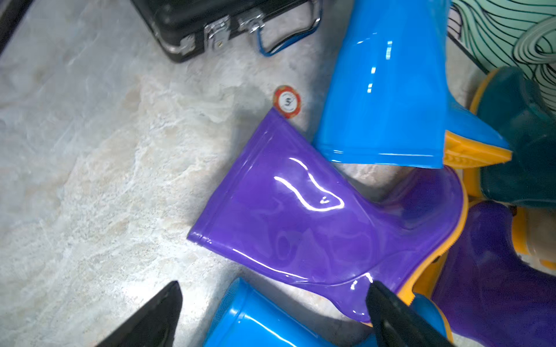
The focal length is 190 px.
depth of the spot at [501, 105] 34.5 cm
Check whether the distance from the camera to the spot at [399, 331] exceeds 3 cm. yes
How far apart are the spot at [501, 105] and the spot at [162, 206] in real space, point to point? 56.0 cm
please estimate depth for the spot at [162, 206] 21.4 cm
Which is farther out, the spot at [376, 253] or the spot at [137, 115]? the spot at [376, 253]
